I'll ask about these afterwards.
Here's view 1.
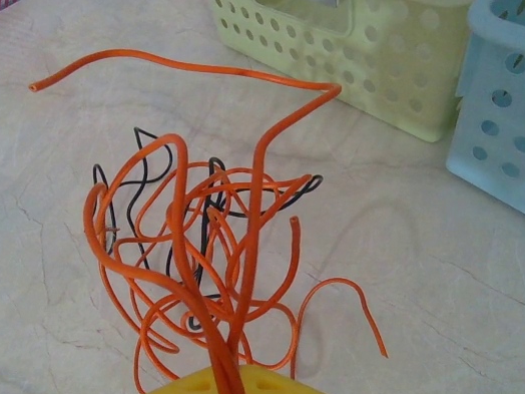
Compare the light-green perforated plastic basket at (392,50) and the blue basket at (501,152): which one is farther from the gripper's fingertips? the light-green perforated plastic basket
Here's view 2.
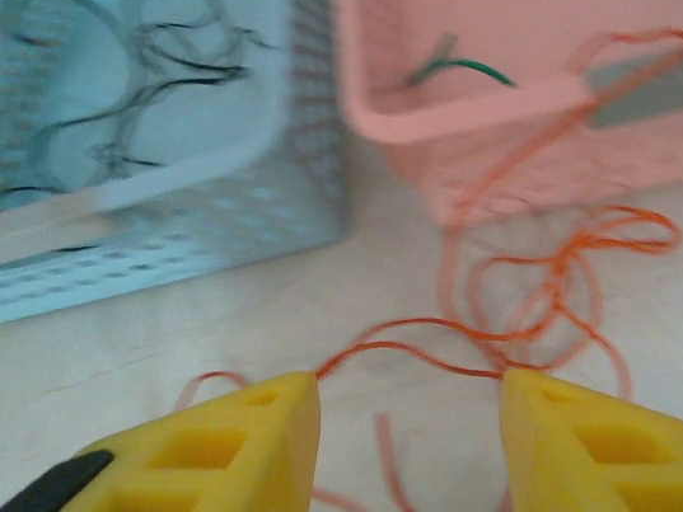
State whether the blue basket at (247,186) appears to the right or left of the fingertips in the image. left
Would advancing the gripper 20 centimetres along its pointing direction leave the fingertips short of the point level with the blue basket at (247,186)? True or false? false
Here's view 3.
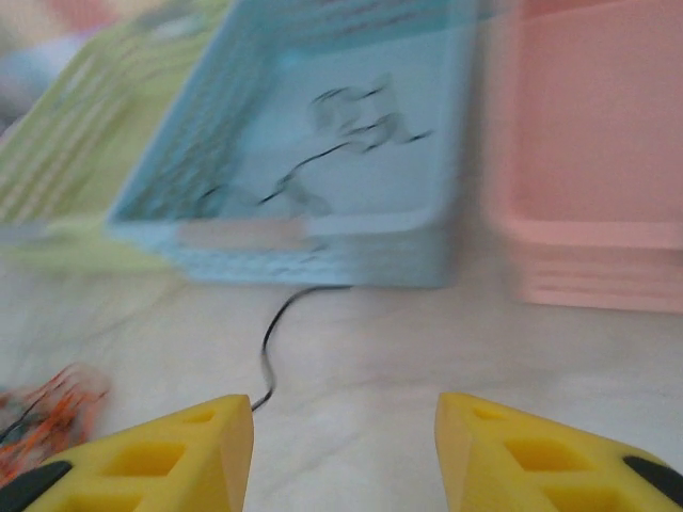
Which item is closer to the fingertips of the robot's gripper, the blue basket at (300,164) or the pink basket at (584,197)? the pink basket
